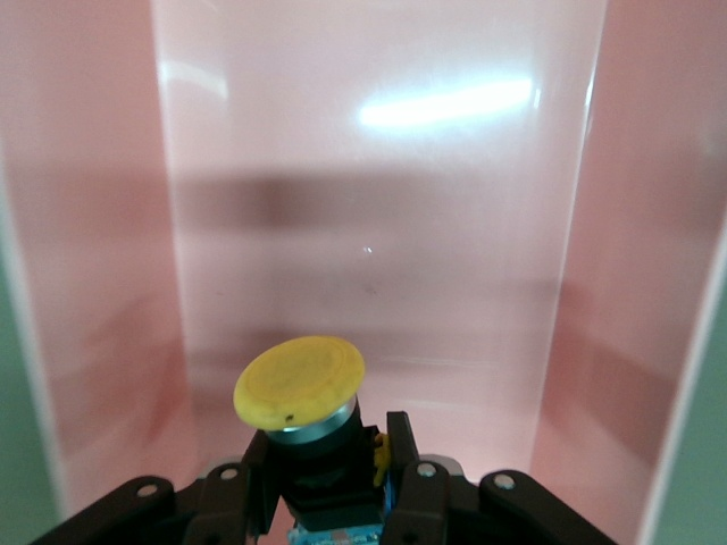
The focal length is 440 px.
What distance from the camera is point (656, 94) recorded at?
0.16 meters

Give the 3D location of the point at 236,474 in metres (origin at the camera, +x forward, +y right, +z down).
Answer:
(0.116, -0.034, 0.053)

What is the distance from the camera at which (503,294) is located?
24.6 centimetres

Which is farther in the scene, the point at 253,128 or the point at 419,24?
the point at 253,128

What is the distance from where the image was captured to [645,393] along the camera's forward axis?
0.16m

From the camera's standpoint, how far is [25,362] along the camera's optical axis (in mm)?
168

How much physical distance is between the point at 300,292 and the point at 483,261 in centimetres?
10.5

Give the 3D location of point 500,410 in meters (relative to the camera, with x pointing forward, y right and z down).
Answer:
(0.268, 0.082, 0.084)

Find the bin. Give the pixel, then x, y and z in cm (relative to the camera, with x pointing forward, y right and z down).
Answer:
[376, 227], at (24.0, 0.6, -2.5)

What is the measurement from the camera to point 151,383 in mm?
244

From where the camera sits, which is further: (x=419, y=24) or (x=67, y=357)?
(x=419, y=24)

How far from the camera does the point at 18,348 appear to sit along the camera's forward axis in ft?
0.54

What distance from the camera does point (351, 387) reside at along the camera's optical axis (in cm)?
12.5

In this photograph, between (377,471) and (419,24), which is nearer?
(377,471)

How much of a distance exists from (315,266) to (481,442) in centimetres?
15.3

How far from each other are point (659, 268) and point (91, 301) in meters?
0.23

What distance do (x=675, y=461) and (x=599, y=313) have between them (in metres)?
0.07

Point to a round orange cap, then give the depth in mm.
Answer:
(300,383), 125 mm

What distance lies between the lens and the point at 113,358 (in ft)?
0.70
